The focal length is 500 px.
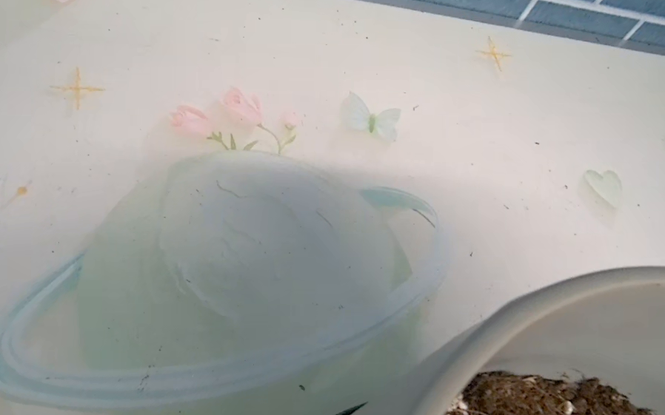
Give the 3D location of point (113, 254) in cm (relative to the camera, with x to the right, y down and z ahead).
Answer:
(-12.0, 2.5, 26.3)

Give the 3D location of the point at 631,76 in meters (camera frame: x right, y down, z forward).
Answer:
(0.268, -0.104, 0.500)

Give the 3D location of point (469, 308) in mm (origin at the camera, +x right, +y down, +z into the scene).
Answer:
(85, 63, 314)

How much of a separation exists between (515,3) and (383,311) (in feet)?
1.096

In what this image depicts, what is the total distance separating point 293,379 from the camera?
0.256m

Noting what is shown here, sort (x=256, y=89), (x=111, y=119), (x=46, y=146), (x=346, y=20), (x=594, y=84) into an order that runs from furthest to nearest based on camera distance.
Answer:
(x=594, y=84) > (x=346, y=20) > (x=256, y=89) > (x=111, y=119) > (x=46, y=146)

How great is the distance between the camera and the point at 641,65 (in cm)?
51.4

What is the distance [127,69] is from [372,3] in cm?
20.5

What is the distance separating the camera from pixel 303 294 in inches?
11.18

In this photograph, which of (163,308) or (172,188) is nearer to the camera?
(163,308)

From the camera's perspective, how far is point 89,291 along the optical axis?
0.815 ft

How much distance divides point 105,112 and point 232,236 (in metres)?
0.108

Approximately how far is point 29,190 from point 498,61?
36.7cm

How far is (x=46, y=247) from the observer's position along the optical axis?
0.254m

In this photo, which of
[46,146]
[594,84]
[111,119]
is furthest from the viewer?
[594,84]

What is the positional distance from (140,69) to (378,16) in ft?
0.639

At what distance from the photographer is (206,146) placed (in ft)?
1.045

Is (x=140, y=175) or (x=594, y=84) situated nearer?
(x=140, y=175)

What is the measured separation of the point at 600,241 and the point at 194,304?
29.8 centimetres

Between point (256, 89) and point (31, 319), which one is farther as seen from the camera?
point (256, 89)

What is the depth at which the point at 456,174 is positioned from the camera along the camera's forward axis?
371mm

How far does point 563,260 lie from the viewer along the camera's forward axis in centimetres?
36.2

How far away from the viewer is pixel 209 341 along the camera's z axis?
0.253 metres
